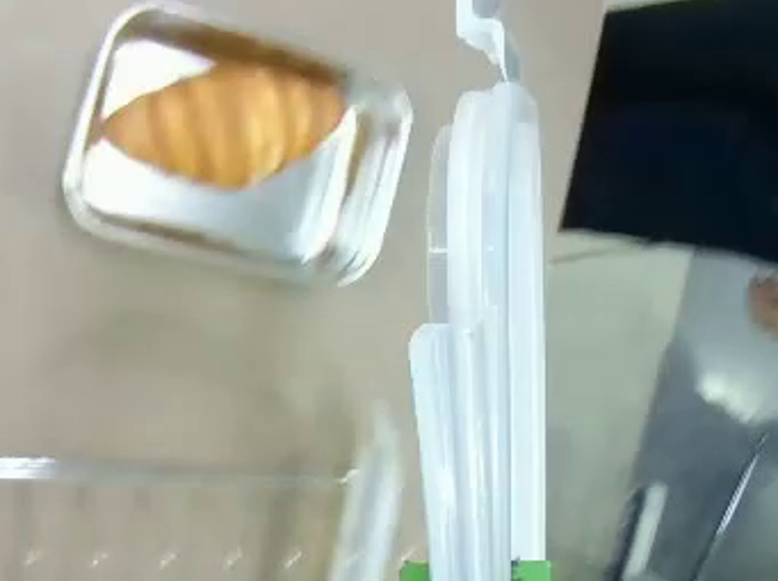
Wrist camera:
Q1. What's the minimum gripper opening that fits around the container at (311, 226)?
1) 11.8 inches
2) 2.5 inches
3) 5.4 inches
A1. 3

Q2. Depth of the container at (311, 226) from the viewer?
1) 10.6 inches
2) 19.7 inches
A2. 2

